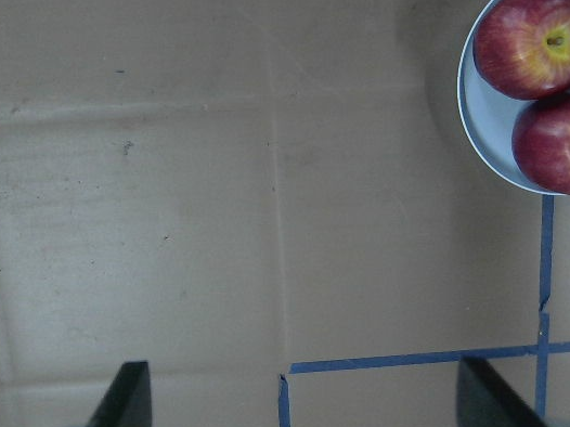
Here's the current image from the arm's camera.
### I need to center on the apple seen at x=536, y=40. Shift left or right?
Right.

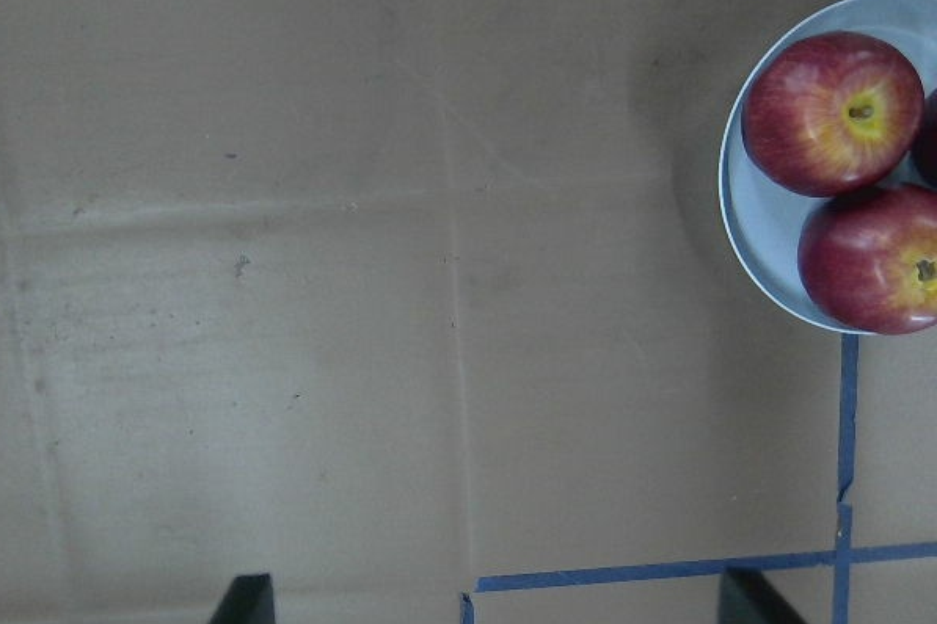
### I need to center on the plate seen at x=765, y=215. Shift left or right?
Right.

